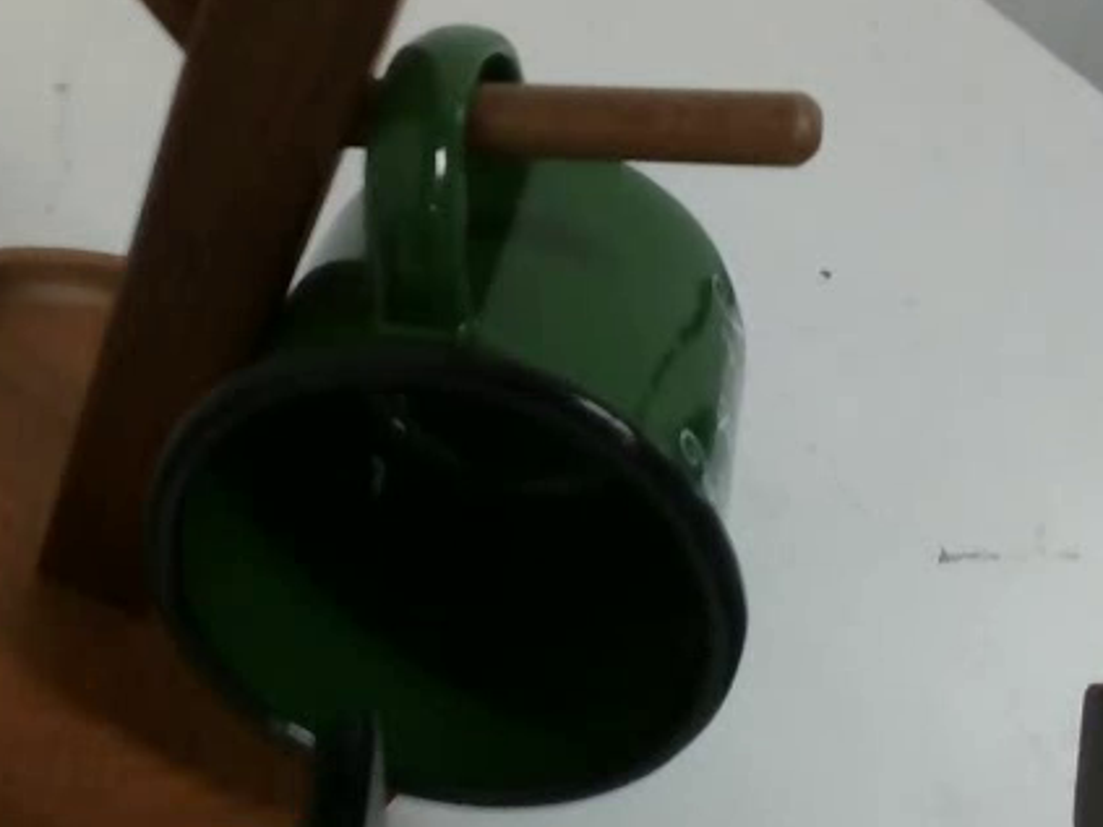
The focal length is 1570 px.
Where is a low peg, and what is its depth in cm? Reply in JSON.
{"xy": [645, 123], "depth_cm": 20.0}
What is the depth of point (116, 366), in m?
0.246
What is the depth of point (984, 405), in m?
0.465
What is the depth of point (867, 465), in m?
0.431
